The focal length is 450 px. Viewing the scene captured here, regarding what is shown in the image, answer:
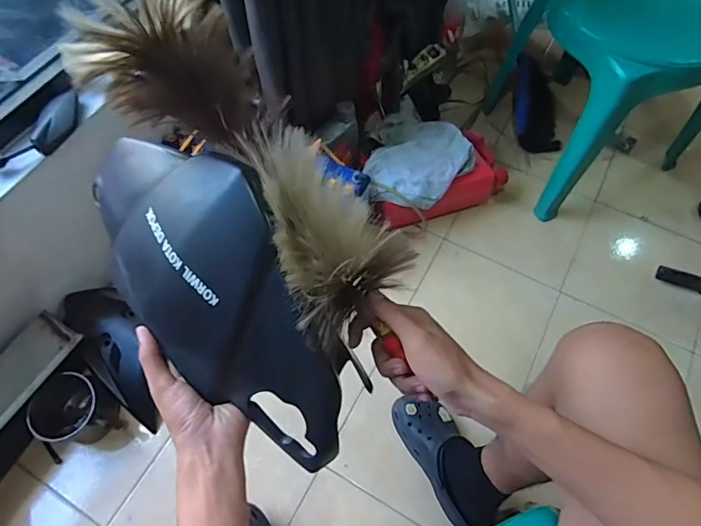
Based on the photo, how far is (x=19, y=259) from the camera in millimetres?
922

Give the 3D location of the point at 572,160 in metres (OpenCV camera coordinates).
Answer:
(0.521, -0.240, 1.065)

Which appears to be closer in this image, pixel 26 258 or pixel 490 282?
pixel 26 258

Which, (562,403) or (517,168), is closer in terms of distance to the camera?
(562,403)

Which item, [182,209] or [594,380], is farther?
[594,380]

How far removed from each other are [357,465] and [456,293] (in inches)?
18.69

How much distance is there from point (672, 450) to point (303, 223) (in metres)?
0.391

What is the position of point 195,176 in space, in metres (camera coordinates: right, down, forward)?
(-0.130, -0.073, 0.382)

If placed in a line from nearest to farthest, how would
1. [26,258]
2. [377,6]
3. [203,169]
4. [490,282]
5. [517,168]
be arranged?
[203,169] → [26,258] → [377,6] → [490,282] → [517,168]

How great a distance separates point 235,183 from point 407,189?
754 mm

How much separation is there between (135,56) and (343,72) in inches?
29.42

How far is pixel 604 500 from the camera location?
0.372 meters

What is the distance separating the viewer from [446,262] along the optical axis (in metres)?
1.169

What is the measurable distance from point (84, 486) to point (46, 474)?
0.093 m

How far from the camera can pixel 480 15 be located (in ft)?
4.492

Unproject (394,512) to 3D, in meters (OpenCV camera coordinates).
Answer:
(0.088, 0.493, 0.898)

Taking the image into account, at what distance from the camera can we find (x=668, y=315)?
3.539 feet

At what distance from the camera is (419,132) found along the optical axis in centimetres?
122.8

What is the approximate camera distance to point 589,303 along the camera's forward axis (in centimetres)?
109.0

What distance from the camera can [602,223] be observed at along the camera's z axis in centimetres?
121.9

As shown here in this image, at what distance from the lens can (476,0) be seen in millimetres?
1402

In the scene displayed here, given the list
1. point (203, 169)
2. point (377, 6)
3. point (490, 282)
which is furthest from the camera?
point (490, 282)

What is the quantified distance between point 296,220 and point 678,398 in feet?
1.285
